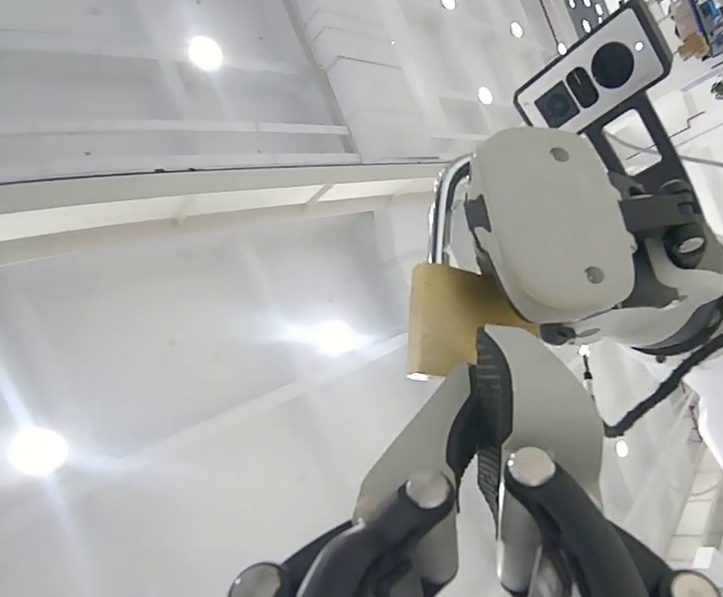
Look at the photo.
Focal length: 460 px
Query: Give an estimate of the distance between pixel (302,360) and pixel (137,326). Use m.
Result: 1.00 m
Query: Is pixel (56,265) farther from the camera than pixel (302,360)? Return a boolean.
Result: false
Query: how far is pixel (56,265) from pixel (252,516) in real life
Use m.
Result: 1.66 m
